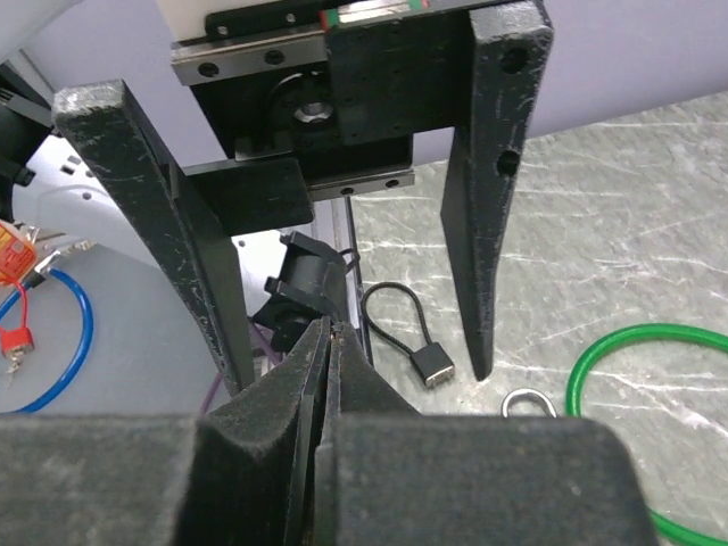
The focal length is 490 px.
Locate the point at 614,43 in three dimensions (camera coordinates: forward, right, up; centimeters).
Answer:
(60.7, 30.7, 28.1)

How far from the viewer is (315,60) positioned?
146mm

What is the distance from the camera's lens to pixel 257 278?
39.6 centimetres

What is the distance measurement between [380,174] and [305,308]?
0.700 feet

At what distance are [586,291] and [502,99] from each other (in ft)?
1.374

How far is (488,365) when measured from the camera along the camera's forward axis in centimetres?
18.2

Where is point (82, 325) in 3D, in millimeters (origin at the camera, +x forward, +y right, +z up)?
(614, -358, -67)

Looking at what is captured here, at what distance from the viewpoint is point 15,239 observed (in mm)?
679

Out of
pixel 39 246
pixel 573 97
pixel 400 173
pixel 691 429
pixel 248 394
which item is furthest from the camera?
pixel 39 246

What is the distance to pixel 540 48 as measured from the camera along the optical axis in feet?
0.428

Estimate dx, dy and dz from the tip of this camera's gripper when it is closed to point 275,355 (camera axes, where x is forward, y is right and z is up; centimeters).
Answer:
(29.6, -7.0, -5.6)

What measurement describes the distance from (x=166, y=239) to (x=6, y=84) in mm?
282

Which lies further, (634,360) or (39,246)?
(39,246)

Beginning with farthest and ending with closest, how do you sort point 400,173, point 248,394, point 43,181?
point 43,181 > point 400,173 > point 248,394

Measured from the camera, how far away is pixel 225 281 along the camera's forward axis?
18.2cm

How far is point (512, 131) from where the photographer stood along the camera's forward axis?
148 millimetres

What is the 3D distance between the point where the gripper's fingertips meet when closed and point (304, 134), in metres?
0.075

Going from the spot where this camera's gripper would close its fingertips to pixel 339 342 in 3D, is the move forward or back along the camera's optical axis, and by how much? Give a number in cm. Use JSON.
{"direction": "back", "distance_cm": 2.7}

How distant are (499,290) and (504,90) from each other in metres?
0.412

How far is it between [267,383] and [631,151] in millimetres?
643

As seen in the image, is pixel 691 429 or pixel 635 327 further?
pixel 635 327

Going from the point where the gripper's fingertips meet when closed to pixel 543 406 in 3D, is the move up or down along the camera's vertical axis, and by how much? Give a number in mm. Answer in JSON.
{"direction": "down", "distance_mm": 102}

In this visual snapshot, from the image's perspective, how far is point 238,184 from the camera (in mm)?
185

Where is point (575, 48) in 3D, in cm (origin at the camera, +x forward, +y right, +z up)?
(60.5, 25.8, 27.5)

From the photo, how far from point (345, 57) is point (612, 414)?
409 millimetres

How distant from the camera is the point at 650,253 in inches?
20.49

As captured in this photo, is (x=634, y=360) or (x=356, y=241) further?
(x=356, y=241)
